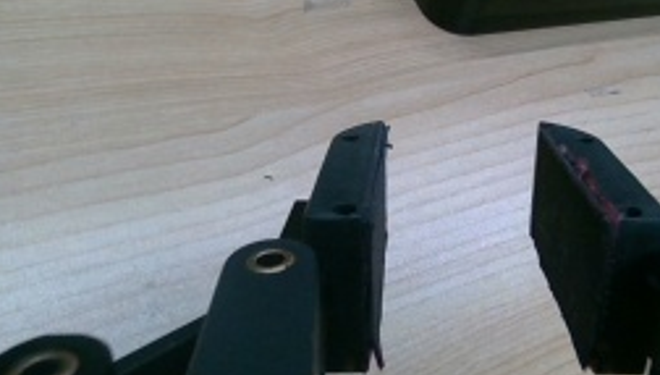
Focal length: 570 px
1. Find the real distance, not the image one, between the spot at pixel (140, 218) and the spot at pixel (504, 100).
13.9 cm
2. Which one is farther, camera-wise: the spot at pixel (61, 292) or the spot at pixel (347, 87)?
the spot at pixel (347, 87)
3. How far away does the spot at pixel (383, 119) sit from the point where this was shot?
20.6 cm
